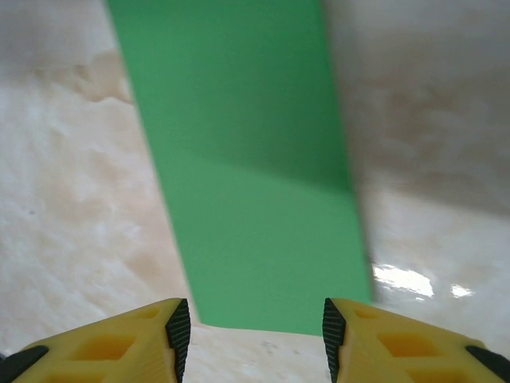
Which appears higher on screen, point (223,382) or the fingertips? the fingertips
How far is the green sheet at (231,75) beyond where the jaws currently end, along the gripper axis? 8.5cm
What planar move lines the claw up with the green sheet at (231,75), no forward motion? 1.1cm left, 5.9cm up
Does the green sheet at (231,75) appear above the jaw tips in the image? yes
